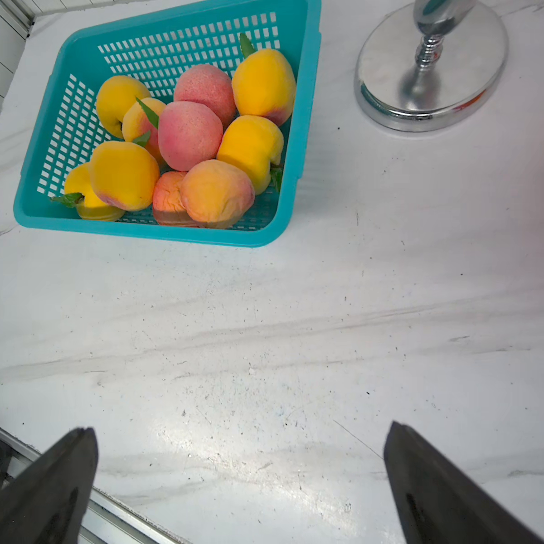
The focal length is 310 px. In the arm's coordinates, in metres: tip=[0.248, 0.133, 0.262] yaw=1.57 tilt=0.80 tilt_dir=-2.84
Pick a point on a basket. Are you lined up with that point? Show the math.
Basket: pixel (309, 94)
Spot straight below the gripper: (309, 394)
Offset right in the image ≈ 0.025 m
Offset up in the image ≈ 0.248 m
Image right, in the arm's axes = (cos(yaw), sin(yaw)) = (cos(1.57), sin(1.57)) = (0.001, 1.000)
Image up, in the arm's axes = (-sin(yaw), cos(yaw)) = (-1.000, 0.001)
Move = offset right · image right + offset up · image up = 0.025 · (0.001, 1.000) + 0.248 · (-1.000, 0.001) = (-0.248, 0.025) m
New position = tip + move = (0.248, 0.133) + (-0.248, 0.025) = (0.000, 0.158) m
Length of the move = √((-0.248)² + 0.025²) = 0.249 m
Lined up (within 0.02 m)? 0.249 ≥ 0.02, so no
